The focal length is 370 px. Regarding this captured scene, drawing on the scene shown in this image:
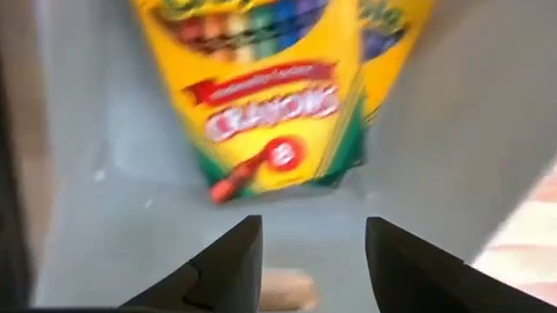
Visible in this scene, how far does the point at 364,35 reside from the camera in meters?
0.14

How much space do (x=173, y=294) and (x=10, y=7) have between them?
0.383 ft

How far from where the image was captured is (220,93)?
5.37 inches

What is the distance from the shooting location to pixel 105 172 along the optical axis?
16.5 cm

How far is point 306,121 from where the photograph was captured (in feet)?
0.49

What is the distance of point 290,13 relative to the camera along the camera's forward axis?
0.13 meters

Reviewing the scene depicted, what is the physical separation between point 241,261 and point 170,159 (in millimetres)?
104

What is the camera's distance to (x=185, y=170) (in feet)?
0.57

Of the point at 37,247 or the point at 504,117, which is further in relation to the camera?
the point at 37,247

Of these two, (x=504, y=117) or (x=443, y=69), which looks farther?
(x=443, y=69)

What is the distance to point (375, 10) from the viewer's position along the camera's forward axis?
5.43 inches

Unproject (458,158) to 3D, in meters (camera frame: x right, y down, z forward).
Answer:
(0.068, 0.001, 0.139)

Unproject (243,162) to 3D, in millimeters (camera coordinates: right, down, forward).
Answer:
(-15, 3, 155)

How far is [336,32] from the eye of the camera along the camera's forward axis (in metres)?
0.13

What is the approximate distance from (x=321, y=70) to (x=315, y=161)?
40 mm

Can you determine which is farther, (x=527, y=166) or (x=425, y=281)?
(x=527, y=166)
